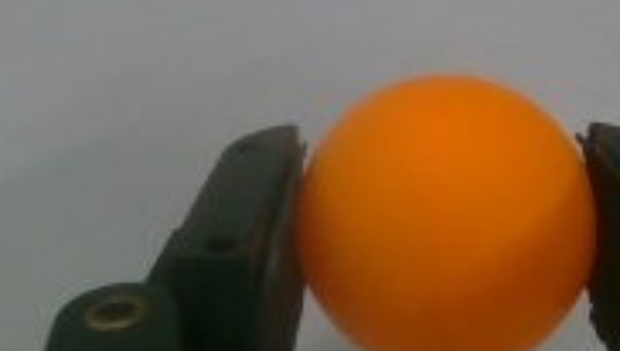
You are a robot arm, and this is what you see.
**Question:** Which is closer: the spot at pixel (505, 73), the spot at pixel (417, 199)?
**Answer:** The spot at pixel (417, 199).

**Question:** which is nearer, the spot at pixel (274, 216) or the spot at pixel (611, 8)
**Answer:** The spot at pixel (274, 216).

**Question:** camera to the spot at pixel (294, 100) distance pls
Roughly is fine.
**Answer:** Approx. 19 cm.

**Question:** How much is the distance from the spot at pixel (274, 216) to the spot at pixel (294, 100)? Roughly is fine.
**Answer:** Approx. 11 cm.

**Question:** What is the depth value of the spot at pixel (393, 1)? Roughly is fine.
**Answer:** Approx. 20 cm.

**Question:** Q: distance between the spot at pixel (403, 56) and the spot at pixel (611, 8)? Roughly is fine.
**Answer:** Approx. 7 cm.

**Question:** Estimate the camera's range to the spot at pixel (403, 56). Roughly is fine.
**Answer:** Approx. 20 cm.

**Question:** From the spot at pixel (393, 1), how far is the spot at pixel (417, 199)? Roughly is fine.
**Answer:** Approx. 14 cm.

